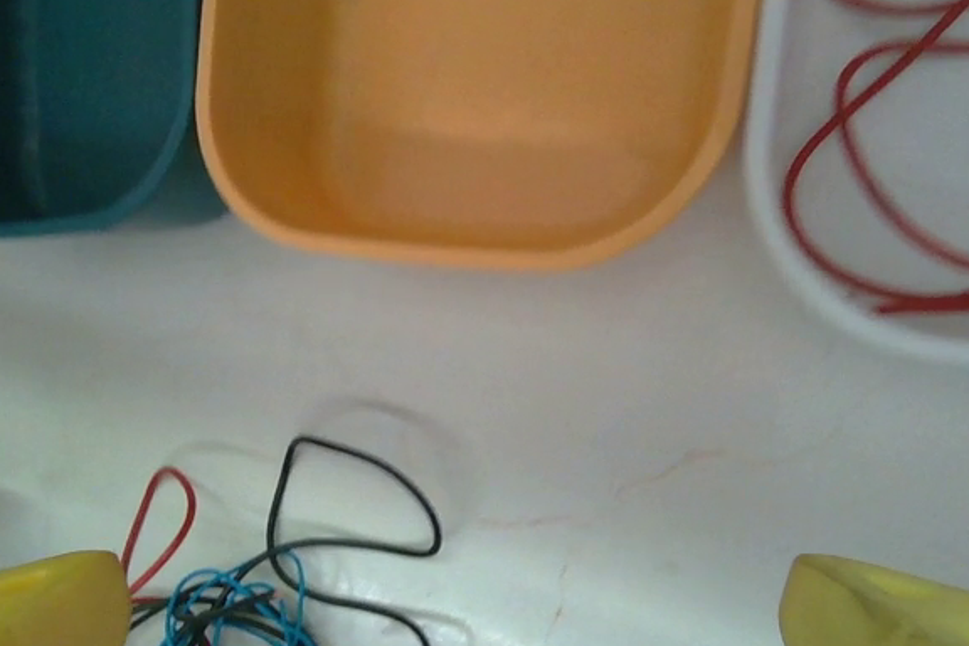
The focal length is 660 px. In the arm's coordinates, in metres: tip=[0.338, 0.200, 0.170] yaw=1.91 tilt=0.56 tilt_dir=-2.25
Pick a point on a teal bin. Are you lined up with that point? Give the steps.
Teal bin: pixel (54, 52)
Going straight down, the gripper lands at: (585, 445)
Gap right in the image ≈ -0.249 m
Gap up in the image ≈ 0.176 m
Image right, in the arm's axes = (cos(yaw), sin(yaw)) = (cos(1.91), sin(1.91)) = (-0.333, 0.943)
Image up, in the arm's axes = (-sin(yaw), cos(yaw)) = (-0.943, -0.333)
Move = gap right × image right + gap up × image up = -0.249 × (-0.333, 0.943) + 0.176 × (-0.943, -0.333) = (-0.083, -0.293) m
Goal = tip + move = (0.338, 0.200) + (-0.083, -0.293) = (0.255, -0.093) m
Distance to move = √((-0.083)² + (-0.293)²) = 0.305 m
Lined up (within 0.02 m)? 0.305 ≥ 0.02, so no
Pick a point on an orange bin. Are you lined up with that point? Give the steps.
Orange bin: pixel (513, 108)
Going straight down, the gripper lands at: (585, 445)
Gap right in the image ≈ -0.025 m
Gap up in the image ≈ 0.122 m
Image right, in the arm's axes = (cos(yaw), sin(yaw)) = (cos(1.91), sin(1.91)) = (-0.333, 0.943)
Image up, in the arm's axes = (-sin(yaw), cos(yaw)) = (-0.943, -0.333)
Move = gap right × image right + gap up × image up = -0.025 × (-0.333, 0.943) + 0.122 × (-0.943, -0.333) = (-0.107, -0.064) m
Goal = tip + move = (0.338, 0.200) + (-0.107, -0.064) = (0.231, 0.136) m
Distance to move = √((-0.107)² + (-0.064)²) = 0.125 m
Lined up (within 0.02 m)? 0.125 ≥ 0.02, so no
